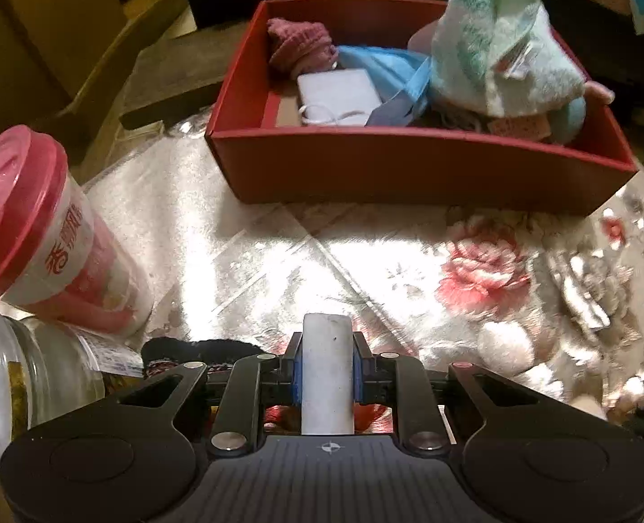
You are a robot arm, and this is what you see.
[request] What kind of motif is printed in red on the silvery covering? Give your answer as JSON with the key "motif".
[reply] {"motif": "flower"}
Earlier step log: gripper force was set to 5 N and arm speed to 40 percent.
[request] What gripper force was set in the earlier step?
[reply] The gripper force was set to 5 N.
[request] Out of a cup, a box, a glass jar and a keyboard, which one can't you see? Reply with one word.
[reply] Keyboard
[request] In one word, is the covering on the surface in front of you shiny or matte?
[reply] Shiny
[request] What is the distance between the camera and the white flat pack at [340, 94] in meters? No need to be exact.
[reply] 0.23 metres
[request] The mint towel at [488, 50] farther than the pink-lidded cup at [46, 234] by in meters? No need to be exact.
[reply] 0.07 metres
